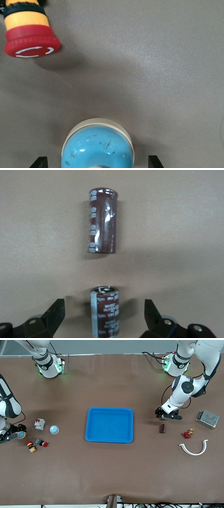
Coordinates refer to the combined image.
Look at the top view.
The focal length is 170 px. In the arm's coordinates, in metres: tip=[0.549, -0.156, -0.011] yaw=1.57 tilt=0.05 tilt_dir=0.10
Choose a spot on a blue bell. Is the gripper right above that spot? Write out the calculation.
Blue bell: at (97, 160)
Going straight down, the gripper lands at: (97, 158)
Error right in the image ≈ 0.003 m
Error up in the image ≈ 0.021 m
Image right, in the arm's axes = (cos(yaw), sin(yaw)) = (cos(1.57), sin(1.57)) = (0.001, 1.000)
Image up, in the arm's axes = (-sin(yaw), cos(yaw)) = (-1.000, 0.001)
Move = error right × image right + error up × image up = 0.003 × (0.001, 1.000) + 0.021 × (-1.000, 0.001) = (-0.021, 0.003) m
Goal = tip + move = (0.549, -0.156) + (-0.021, 0.003) = (0.528, -0.153) m
Distance to move = √((-0.021)² + 0.003²) = 0.021 m
Lined up (within 0.02 m)? 0.021 ≥ 0.02, so no
